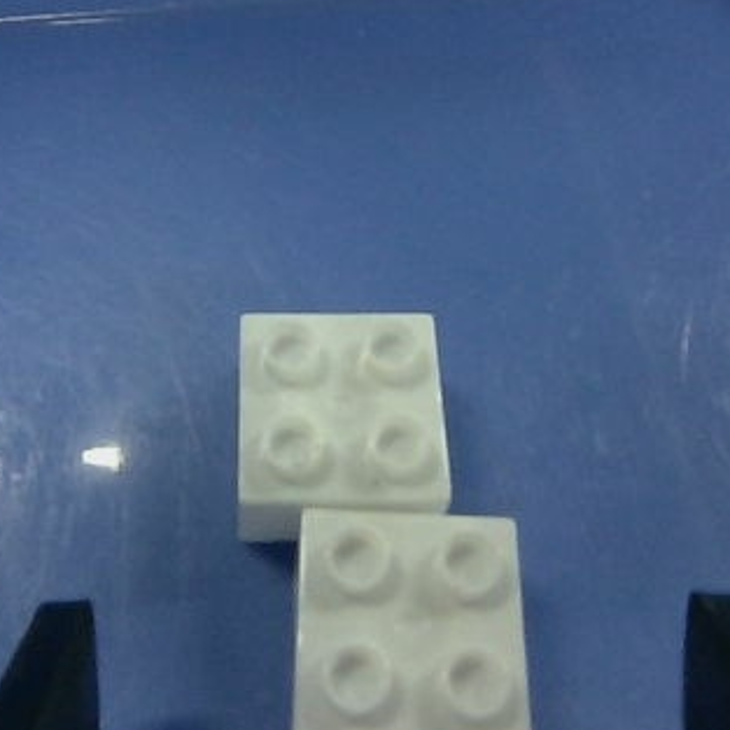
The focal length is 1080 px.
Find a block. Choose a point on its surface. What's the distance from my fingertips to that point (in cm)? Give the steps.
Where the fingertips would meet: at (385, 633), depth ≈ 16.0 cm
Block: at (411, 672), depth ≈ 14.9 cm
Ahead = object depth - fingertip depth = 14.9 - 16.0 = -1.1 cm
Right of the fingertips ≈ 0.3 cm
Down from the fingertips ≈ 0.1 cm
Distance = sqrt(ahead^2 + right^2 + down^2) = sqrt((-1.1)^2 + 0.3^2 + 0.1^2) = 1.1 cm
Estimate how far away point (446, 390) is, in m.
0.194
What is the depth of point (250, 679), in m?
0.165
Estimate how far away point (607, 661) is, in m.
0.170
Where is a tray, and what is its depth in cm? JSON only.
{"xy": [661, 101], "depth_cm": 23.3}
